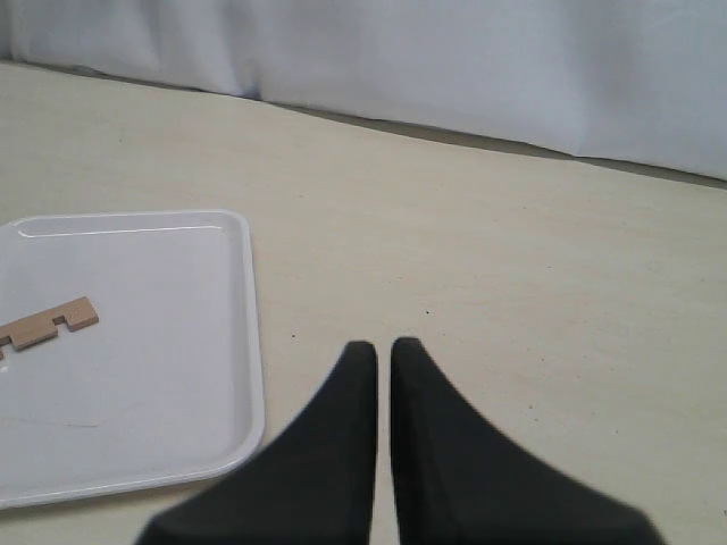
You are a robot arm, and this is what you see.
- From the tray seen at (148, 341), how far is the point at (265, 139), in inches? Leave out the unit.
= 12.8
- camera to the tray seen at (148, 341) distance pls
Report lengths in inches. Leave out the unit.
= 14.2
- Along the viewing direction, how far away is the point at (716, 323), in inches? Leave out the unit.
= 17.2
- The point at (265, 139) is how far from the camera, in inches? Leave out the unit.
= 24.8
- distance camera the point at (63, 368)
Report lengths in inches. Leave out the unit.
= 13.2
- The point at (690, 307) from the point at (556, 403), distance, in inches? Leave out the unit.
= 7.0
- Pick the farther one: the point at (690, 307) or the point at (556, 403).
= point at (690, 307)
